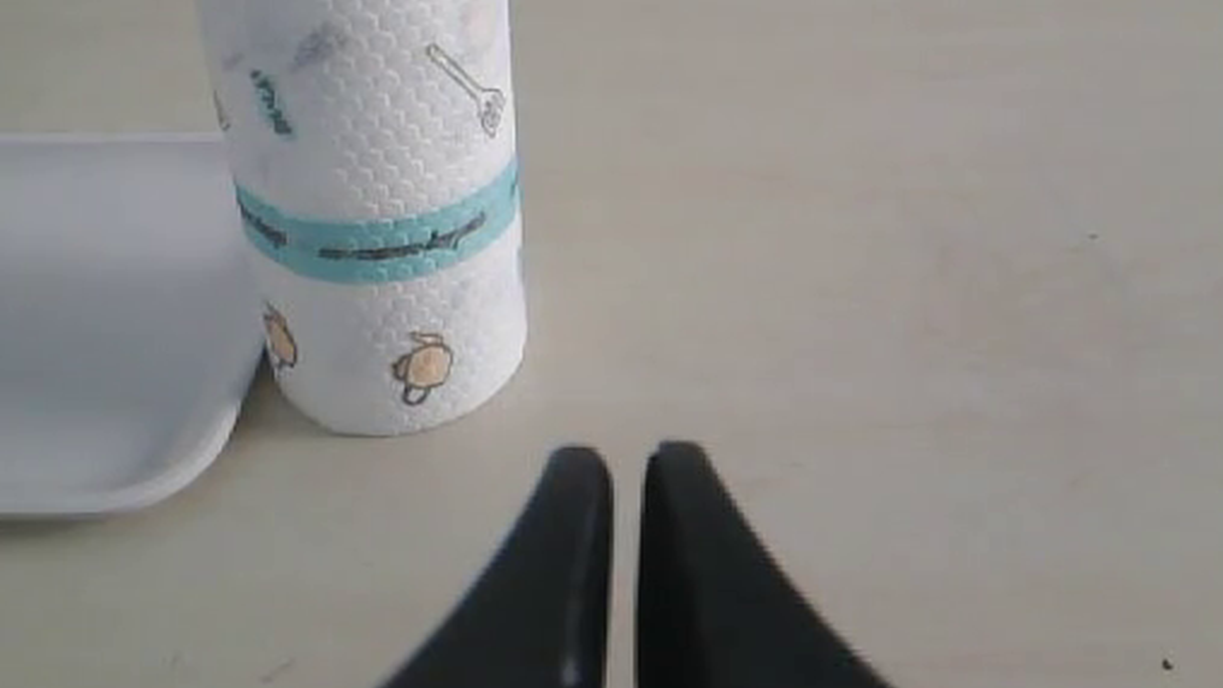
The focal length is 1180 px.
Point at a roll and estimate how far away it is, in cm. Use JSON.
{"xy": [355, 46], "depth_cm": 29.5}
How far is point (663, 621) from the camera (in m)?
0.094
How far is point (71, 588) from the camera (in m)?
0.325
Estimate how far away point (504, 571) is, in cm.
9.0
